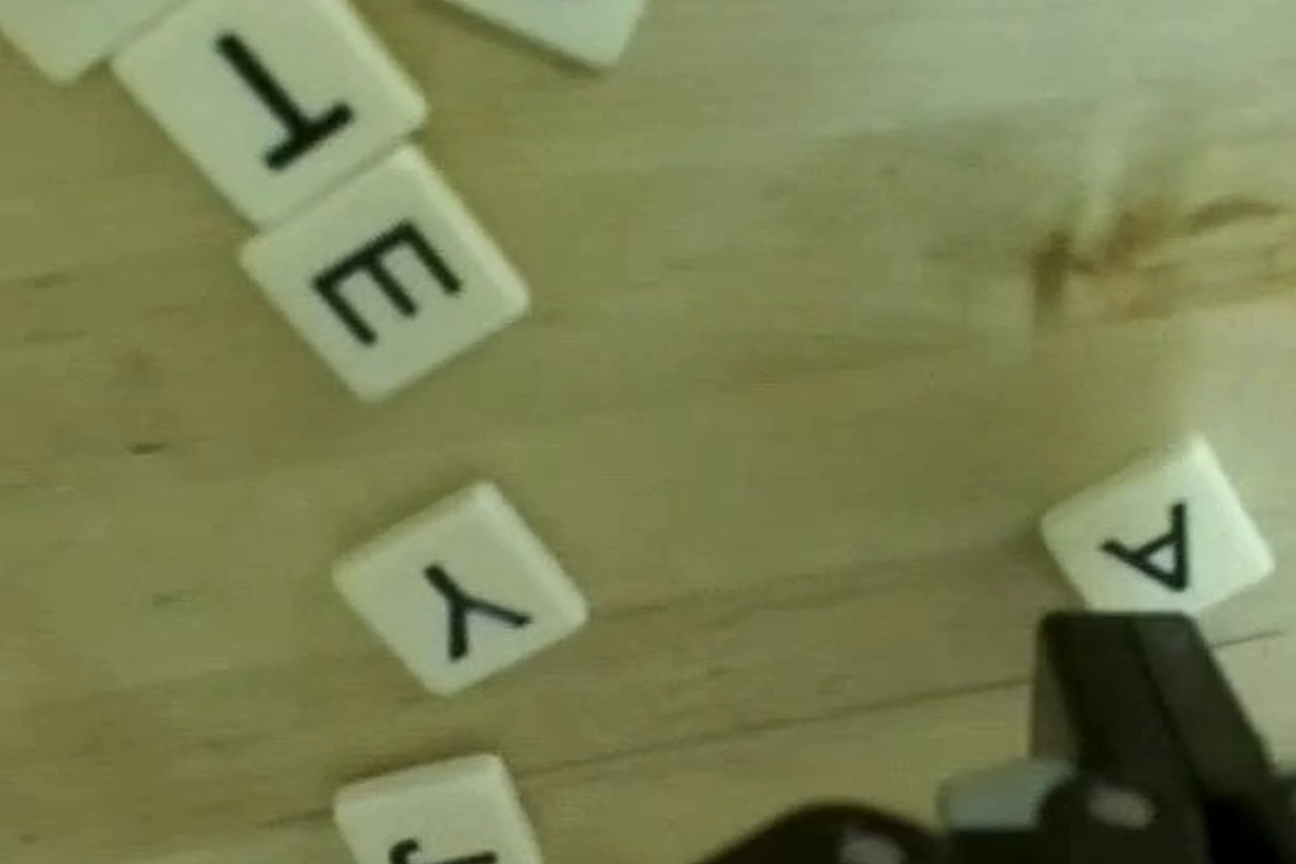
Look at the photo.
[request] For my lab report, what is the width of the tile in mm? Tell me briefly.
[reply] It measures about 20mm.
